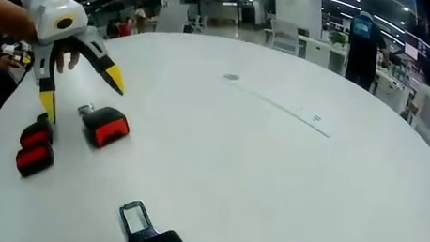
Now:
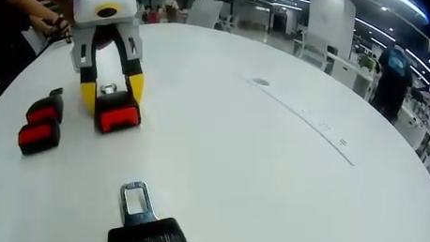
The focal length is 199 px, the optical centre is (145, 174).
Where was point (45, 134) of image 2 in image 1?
[41, 156]
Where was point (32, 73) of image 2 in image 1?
[16, 101]
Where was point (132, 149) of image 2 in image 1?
[123, 158]
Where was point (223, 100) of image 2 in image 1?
[201, 101]
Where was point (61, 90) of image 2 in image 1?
[47, 114]
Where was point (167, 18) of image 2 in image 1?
[137, 28]
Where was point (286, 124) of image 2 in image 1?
[263, 112]
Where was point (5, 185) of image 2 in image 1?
[10, 208]
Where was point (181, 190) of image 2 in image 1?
[173, 187]
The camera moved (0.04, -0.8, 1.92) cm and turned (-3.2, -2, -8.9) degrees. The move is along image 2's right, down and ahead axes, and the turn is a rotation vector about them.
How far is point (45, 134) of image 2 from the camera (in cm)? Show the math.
Same point in image 1: (41, 156)
Lens distortion: too large to triangulate
Estimated depth: about 20.7 cm
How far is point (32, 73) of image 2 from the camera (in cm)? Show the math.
Same point in image 1: (16, 101)
Lens distortion: too large to triangulate
Estimated depth: about 54.0 cm
